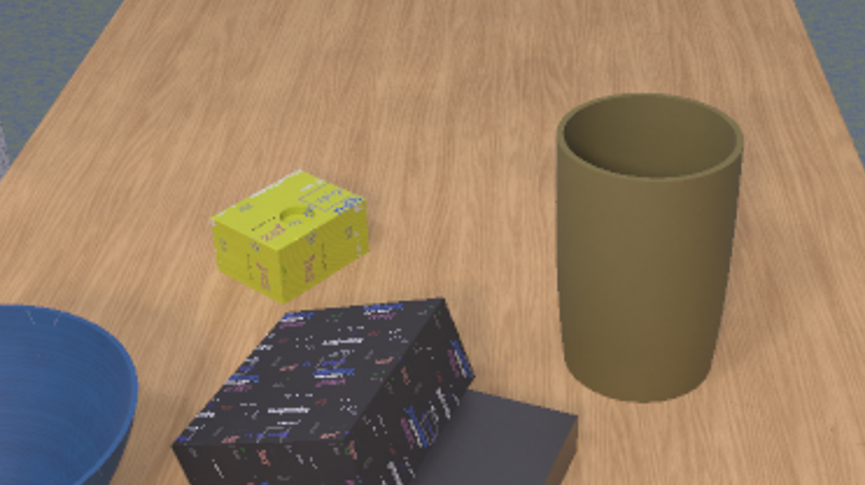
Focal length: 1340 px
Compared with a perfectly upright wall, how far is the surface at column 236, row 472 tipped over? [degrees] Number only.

0

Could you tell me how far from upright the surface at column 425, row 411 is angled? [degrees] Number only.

19

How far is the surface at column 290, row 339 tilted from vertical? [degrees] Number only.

71

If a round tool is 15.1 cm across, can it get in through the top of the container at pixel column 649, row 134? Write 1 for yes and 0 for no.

0

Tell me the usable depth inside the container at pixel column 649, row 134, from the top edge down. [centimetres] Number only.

12.8

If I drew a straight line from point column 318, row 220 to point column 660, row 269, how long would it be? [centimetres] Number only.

21.8

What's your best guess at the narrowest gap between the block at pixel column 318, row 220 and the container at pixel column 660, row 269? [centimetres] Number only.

13.7

